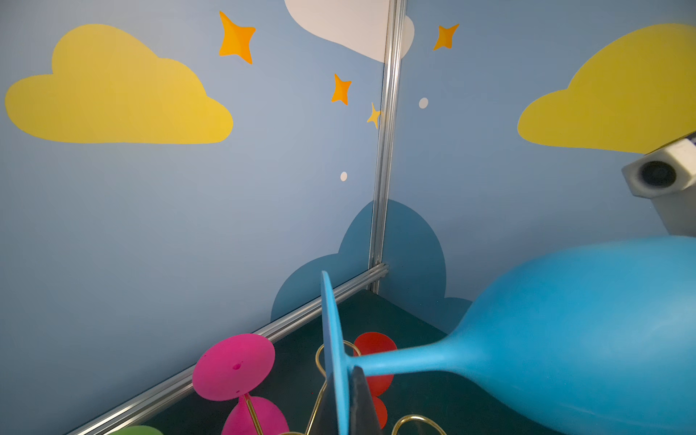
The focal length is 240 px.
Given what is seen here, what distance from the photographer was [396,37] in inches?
24.96

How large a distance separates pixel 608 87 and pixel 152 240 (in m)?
0.817

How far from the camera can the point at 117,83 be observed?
12.70 inches

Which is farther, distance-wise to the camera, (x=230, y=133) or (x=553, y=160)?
(x=553, y=160)

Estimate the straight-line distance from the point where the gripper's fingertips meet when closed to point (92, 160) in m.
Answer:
0.433

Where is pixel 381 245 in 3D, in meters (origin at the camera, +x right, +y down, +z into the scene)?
(0.139, 0.015, 0.864)

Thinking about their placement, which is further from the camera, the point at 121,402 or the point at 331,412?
the point at 121,402

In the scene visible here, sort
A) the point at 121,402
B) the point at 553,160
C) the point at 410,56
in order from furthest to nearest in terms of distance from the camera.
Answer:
1. the point at 410,56
2. the point at 553,160
3. the point at 121,402

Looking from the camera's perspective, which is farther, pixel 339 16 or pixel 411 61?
pixel 411 61

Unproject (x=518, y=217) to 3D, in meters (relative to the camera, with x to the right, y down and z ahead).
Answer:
(0.410, -0.054, 0.569)

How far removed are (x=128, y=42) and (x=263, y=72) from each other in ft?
0.620

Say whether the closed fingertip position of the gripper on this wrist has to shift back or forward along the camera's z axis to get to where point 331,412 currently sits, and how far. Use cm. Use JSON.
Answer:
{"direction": "back", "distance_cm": 2.5}

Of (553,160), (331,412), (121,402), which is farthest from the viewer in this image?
(553,160)

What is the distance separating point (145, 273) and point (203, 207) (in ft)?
0.440

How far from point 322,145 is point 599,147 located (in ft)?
1.786

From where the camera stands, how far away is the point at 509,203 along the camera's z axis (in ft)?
1.885

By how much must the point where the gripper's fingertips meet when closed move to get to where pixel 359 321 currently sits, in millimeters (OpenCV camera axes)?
(53, 178, 663)

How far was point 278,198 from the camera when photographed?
1.793 feet

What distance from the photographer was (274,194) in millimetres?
536

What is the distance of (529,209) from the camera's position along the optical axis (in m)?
0.550

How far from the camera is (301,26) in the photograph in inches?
18.51

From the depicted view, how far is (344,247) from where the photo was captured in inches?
30.40

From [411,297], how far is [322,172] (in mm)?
500

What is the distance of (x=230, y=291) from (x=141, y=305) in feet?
0.498

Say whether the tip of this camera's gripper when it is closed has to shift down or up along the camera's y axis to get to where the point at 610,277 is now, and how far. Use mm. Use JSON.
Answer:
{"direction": "up", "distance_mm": 39}

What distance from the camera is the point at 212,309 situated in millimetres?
511

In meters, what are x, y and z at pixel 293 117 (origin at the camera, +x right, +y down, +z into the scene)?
(-0.103, -0.245, 0.514)
